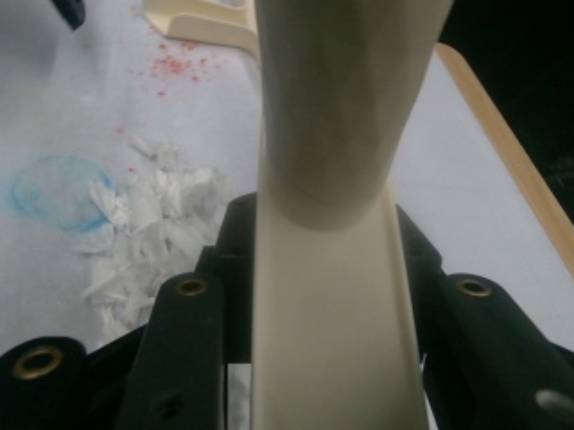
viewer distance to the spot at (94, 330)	0.17 metres
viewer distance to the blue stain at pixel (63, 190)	0.20 metres
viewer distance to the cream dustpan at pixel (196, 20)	0.28 metres
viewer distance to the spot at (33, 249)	0.17 metres
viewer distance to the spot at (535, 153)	1.52 metres
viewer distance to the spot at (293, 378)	0.07 metres
